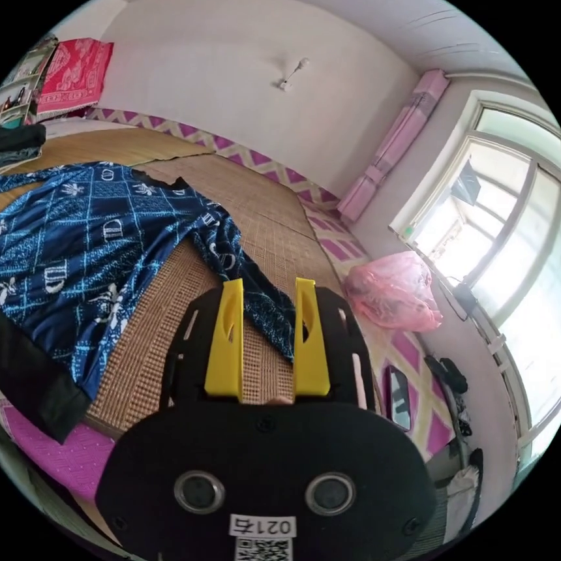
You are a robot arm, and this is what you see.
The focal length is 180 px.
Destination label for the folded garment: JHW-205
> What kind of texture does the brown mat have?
A woven texture
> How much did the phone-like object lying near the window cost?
I can't tell its price from the photo.
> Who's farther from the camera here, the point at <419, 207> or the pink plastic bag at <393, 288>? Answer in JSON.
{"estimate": "point at <419, 207>"}
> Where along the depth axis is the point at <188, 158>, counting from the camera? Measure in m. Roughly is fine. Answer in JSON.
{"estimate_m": 1.0}
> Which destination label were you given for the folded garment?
The destination label for the folded garment is JHW-205.
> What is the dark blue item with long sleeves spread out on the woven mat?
A long-sleeved shirt
